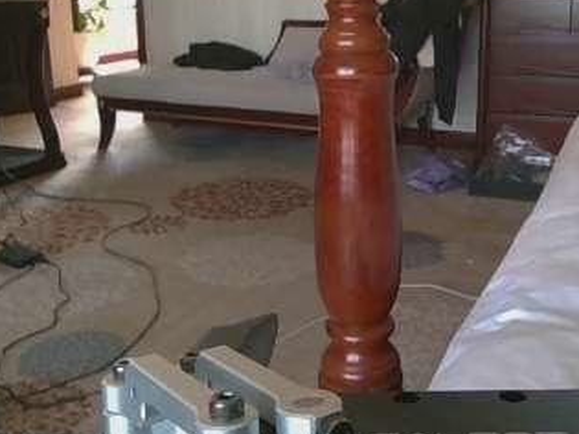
Compared with the point at (135, 342), is the point at (526, 203) closer to the camera? -> No.
Compared with the point at (37, 6), is the point at (454, 315) closer to the camera? -> Yes.
Compared with the point at (576, 168), is the point at (504, 159) closer to the camera? -> No.
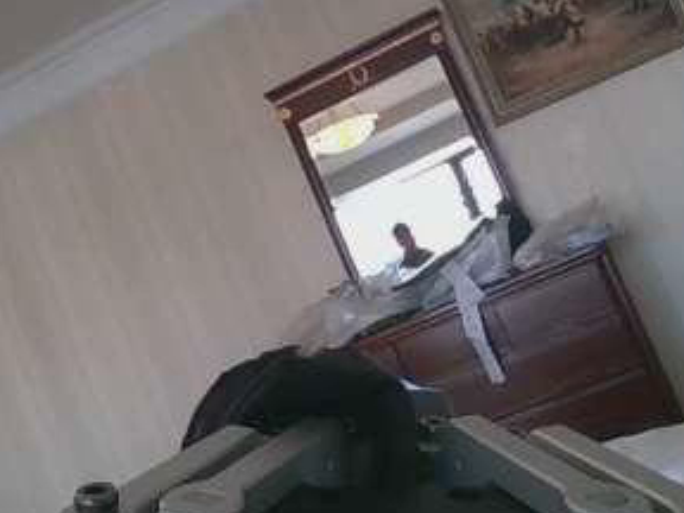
Compared with the dresser seen at (530, 338), is the point at (395, 15) closer to the camera? -> No.
Compared with the point at (497, 395), is the point at (397, 174) closer to the camera? -> No.
Compared with the point at (642, 355), is the point at (433, 129) closer to the camera? -> No.
